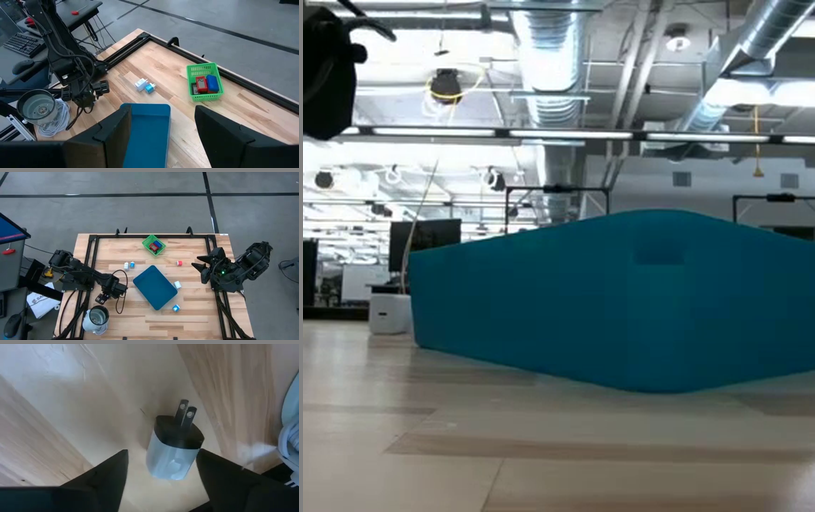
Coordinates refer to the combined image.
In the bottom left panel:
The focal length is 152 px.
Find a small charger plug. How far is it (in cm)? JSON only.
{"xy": [172, 451], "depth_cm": 9.2}
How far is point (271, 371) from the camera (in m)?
0.120
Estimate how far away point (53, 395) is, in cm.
8.7
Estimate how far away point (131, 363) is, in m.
0.090
